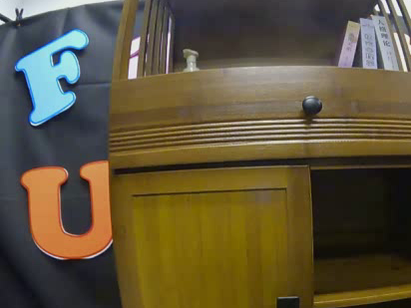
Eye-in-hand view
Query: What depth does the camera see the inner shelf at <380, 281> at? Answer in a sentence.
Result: I'd estimate 400 millimeters.
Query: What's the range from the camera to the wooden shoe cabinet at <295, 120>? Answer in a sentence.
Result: The wooden shoe cabinet at <295, 120> sits about 395 millimeters away.
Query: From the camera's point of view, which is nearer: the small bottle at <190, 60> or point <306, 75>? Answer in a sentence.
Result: The closer one is point <306, 75>.
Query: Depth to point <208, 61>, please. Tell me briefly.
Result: 790 millimeters, roughly.
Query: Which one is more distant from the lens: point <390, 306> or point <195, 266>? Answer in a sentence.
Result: Point <390, 306> is the more distant one.
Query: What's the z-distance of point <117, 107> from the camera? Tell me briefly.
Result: Close to 433 millimeters.
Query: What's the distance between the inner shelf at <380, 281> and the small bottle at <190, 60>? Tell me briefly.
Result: 663 millimeters
